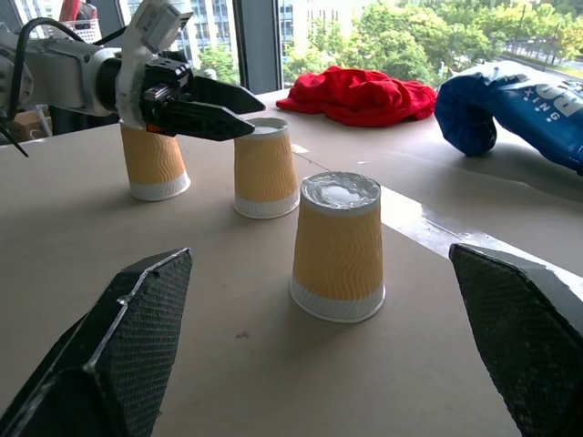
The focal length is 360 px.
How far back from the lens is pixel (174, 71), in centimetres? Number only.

29.3

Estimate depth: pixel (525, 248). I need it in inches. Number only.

12.0

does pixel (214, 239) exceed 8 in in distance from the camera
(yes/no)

Yes

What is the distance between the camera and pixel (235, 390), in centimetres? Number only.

20.6

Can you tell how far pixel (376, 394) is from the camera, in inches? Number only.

7.9

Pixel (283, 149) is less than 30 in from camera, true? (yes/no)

Yes

